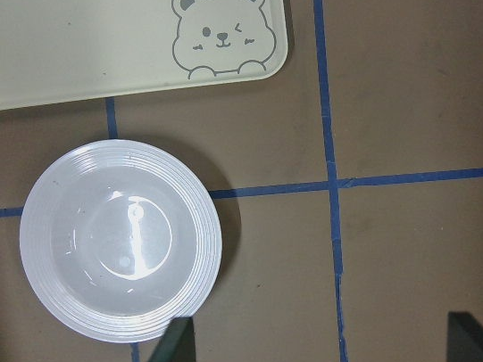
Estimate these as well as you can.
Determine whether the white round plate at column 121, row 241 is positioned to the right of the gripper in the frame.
nope
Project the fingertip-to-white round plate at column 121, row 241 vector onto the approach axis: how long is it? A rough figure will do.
12in
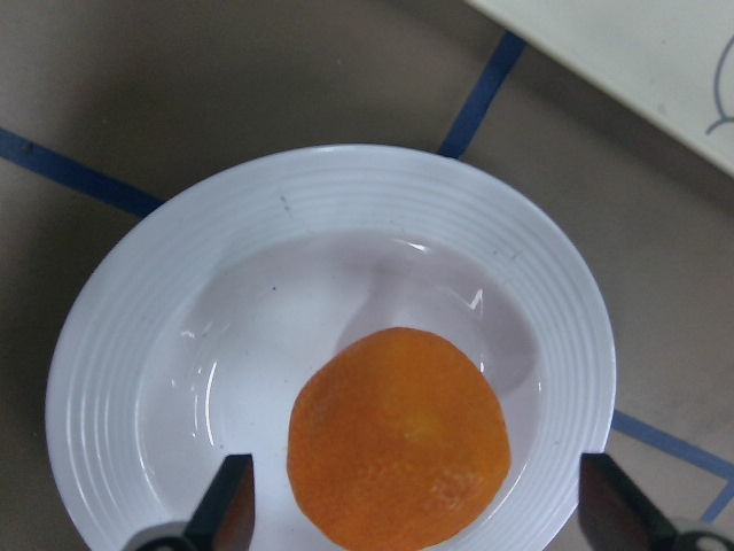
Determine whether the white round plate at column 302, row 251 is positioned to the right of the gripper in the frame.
nope
